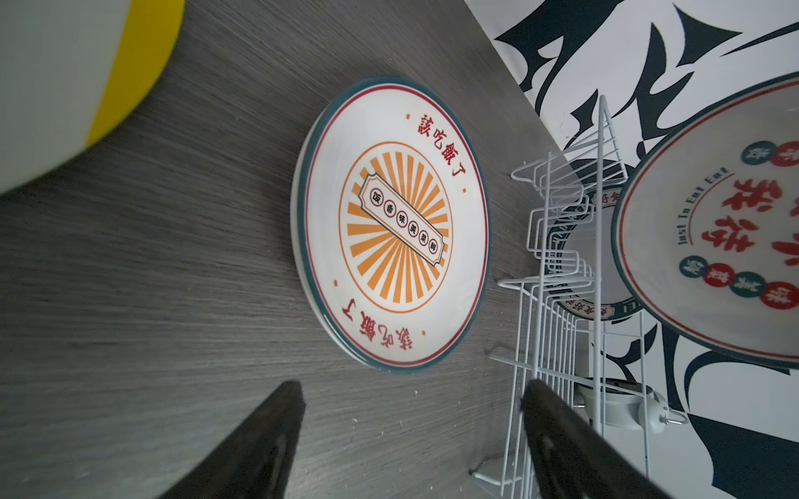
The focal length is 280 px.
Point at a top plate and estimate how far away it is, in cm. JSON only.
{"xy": [705, 219], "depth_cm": 23.8}
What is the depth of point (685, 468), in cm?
55.0
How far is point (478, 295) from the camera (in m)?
0.268
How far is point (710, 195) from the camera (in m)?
0.237
